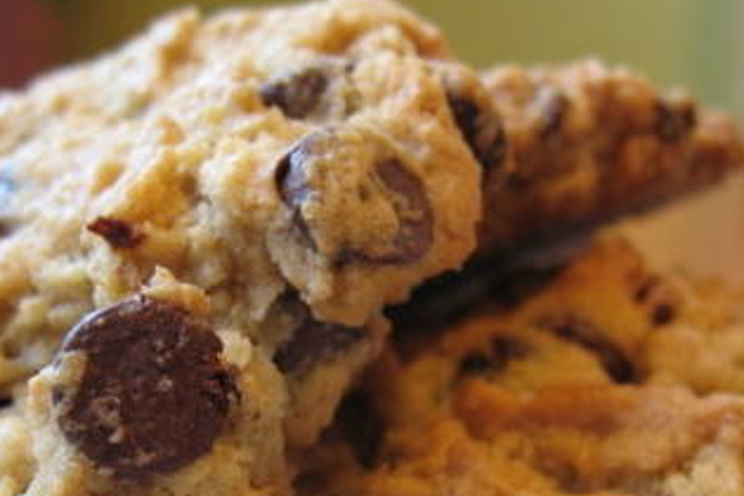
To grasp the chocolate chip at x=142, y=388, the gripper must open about 0.5 in.
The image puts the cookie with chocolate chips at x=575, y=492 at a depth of 6.8 in.
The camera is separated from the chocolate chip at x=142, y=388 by 6.0 in.
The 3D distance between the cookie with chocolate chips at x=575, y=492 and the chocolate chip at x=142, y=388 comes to 1.6 in.
